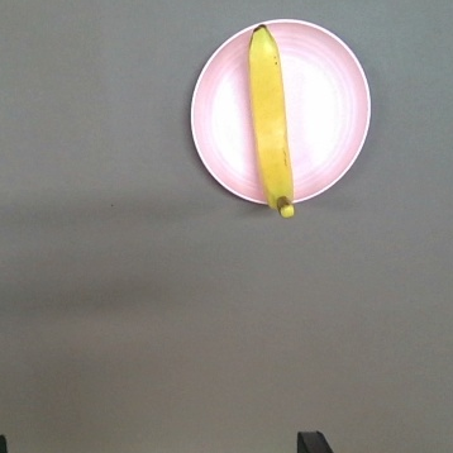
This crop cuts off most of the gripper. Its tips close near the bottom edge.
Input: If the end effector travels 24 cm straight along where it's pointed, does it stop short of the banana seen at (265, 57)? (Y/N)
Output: Y
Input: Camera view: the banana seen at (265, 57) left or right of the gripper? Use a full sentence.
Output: Relative to my fingers, the banana seen at (265, 57) is on my right.
